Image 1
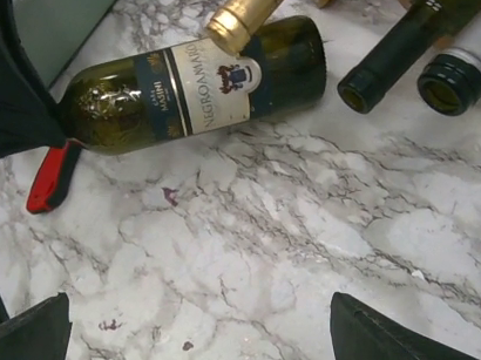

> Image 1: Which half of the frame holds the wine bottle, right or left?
Left
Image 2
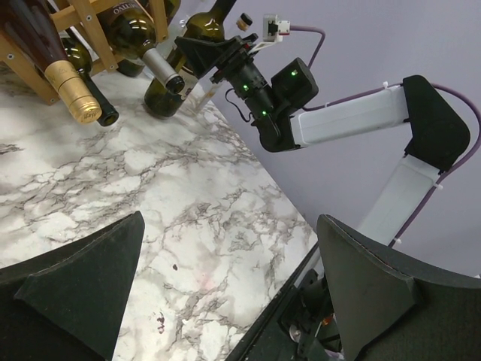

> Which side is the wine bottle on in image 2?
Left
